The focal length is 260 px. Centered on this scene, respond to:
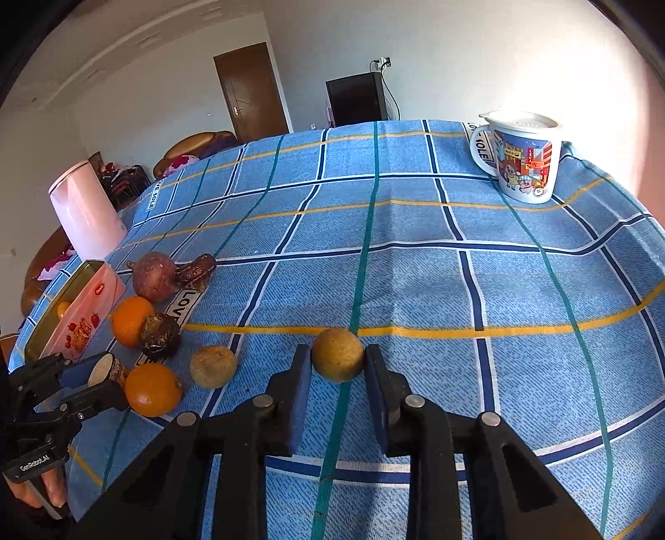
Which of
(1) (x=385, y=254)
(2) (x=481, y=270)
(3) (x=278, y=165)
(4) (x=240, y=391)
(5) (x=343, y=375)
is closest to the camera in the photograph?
(5) (x=343, y=375)

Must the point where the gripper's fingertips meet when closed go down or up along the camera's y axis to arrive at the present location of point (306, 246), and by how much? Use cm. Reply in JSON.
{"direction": "up", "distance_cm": 7.1}

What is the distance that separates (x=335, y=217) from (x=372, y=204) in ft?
0.14

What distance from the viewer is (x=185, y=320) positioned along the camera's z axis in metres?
0.18

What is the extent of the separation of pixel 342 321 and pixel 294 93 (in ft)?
13.02

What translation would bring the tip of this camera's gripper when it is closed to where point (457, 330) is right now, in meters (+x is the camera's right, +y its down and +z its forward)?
(0.070, -0.011, 0.006)

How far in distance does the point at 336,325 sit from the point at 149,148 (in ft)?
15.10

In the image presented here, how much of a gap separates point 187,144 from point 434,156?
3.91m

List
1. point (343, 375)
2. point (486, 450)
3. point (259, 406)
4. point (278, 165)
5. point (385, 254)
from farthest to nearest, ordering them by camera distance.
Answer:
point (278, 165) → point (385, 254) → point (343, 375) → point (259, 406) → point (486, 450)

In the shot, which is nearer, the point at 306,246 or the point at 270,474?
the point at 270,474

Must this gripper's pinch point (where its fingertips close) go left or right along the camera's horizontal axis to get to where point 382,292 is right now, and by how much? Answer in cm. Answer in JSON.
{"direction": "right", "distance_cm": 2.9}

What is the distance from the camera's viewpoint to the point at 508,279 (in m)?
0.15

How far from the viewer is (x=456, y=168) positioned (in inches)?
11.18

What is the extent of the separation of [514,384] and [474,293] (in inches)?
2.59

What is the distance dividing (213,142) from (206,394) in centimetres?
385.7

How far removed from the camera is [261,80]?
304.7 centimetres

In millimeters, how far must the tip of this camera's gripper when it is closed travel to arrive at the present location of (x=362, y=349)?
20

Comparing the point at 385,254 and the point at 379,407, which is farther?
the point at 385,254

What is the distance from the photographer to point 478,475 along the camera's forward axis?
5.0 cm

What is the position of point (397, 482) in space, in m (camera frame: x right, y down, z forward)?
(0.026, 0.083, 0.082)

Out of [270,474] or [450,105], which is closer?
[270,474]

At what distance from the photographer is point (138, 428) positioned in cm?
11.5

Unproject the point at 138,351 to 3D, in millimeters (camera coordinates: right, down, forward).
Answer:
(-170, 57, 167)

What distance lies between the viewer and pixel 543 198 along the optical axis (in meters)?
0.21

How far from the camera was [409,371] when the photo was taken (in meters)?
0.12

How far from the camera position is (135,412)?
12.5 centimetres

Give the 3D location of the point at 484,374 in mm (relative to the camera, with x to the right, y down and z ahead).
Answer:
(79, 47, 114)
